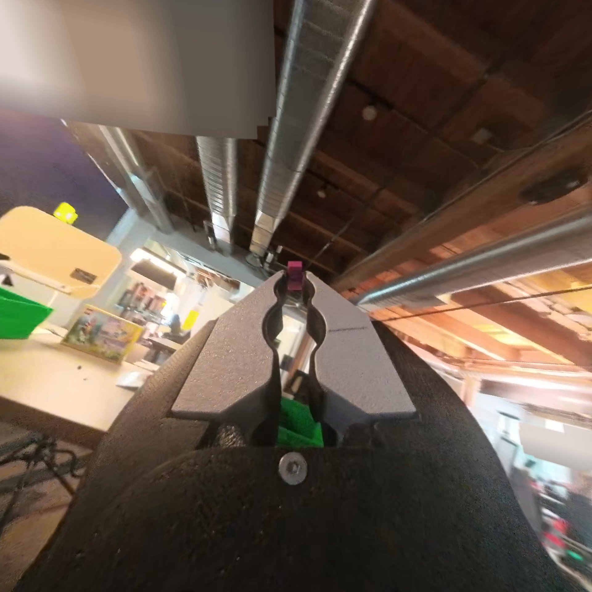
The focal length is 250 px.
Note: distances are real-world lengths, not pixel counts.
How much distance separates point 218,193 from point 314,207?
4.813ft

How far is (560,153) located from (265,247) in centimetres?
381.8

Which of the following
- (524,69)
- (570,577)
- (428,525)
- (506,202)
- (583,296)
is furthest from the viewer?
(583,296)

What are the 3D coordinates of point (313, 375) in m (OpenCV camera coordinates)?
(0.005, 0.024, 0.075)

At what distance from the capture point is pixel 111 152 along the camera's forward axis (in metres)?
3.35

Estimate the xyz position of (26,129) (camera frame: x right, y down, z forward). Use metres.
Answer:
(-1.589, -0.980, 1.467)

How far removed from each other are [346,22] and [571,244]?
7.049 feet

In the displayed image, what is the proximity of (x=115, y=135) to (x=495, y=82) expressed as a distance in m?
3.85

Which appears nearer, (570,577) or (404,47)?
(570,577)

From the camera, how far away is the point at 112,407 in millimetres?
518

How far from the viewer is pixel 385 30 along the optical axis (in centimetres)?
182.0

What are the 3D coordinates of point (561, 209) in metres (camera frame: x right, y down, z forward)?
(2.649, -0.859, 2.477)

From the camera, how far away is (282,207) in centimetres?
330.8

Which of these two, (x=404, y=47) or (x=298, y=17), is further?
(x=404, y=47)

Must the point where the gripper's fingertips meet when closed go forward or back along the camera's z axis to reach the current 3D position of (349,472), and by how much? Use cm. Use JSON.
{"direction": "back", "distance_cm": 10.4}

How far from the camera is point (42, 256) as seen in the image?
85.6 centimetres

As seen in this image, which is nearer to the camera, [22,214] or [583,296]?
[22,214]

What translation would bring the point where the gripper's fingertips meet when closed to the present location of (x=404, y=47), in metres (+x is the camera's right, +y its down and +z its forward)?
(0.812, -1.852, 1.707)

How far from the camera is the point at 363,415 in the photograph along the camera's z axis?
64mm

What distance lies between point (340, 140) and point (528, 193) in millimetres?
1797

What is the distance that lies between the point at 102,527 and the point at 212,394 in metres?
0.03

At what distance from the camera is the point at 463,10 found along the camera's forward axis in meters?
1.59

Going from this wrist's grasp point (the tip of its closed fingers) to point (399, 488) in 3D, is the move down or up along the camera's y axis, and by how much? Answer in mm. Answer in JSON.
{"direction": "down", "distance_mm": 50}

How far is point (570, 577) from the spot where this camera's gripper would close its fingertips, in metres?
1.52

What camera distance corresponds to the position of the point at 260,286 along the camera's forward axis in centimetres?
11.7

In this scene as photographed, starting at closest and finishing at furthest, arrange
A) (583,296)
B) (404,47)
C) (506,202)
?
1. (404,47)
2. (506,202)
3. (583,296)

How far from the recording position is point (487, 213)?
87.32 inches
